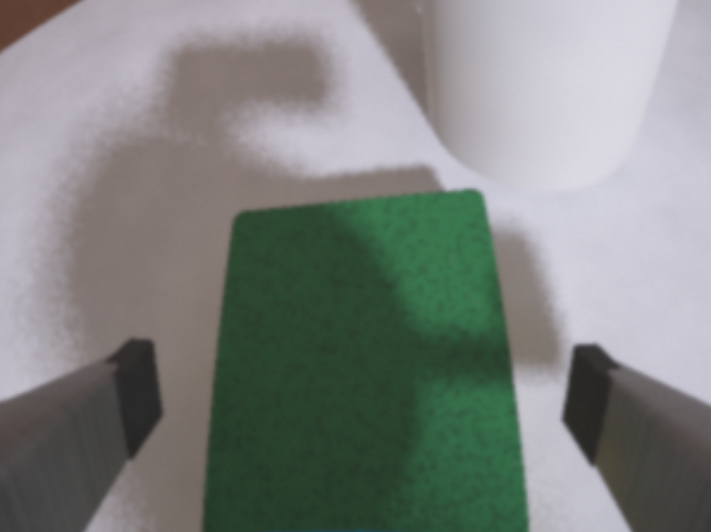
Q: Which of the surface at (199,110) and the sponge located at (366,375) is at the greater distance from the camera?
A: The surface at (199,110) is farther.
Q: Is the camera more than 10 centimeters away from the surface at (17,82)?
A: Yes.
Q: Say whether the surface at (695,132) is located less than 8.9 centimeters from the camera that shot this.
A: No.
Q: Tell me: the surface at (122,256) or the surface at (471,287), which is nearer the camera?
A: Closer: the surface at (471,287)
